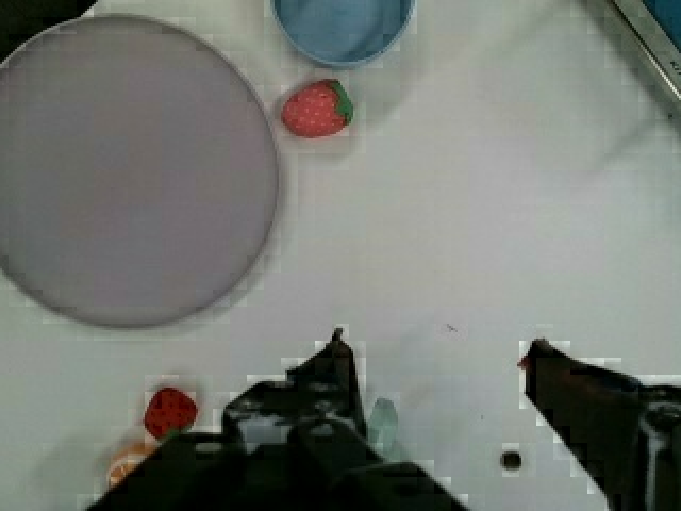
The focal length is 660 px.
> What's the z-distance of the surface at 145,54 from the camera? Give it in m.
0.531 meters
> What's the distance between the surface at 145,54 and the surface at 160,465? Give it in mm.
492 millimeters
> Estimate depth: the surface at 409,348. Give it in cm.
55.3 centimeters
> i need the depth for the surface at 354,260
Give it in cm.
55.3 centimeters
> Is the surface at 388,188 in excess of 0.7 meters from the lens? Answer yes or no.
No
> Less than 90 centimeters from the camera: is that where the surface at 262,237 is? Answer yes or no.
Yes
